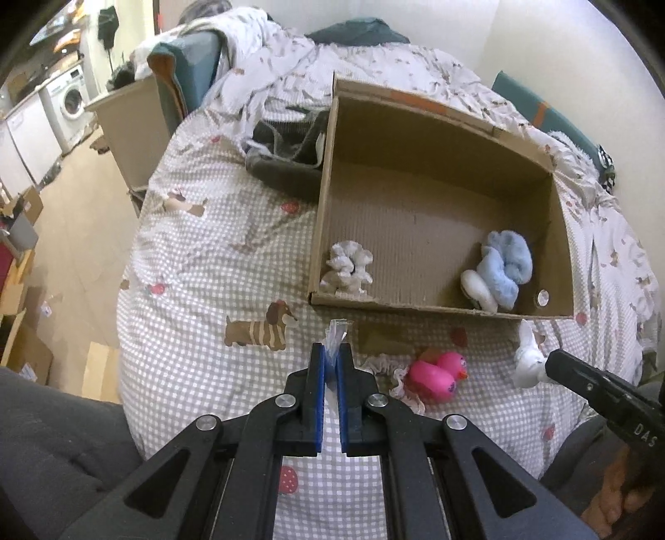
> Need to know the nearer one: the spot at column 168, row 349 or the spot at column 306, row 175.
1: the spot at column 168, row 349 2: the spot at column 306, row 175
1
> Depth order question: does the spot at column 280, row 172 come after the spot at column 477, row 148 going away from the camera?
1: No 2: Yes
2
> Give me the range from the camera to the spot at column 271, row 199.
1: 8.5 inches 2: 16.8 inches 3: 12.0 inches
3
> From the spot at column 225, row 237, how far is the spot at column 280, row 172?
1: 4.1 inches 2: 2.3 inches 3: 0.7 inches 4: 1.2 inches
1
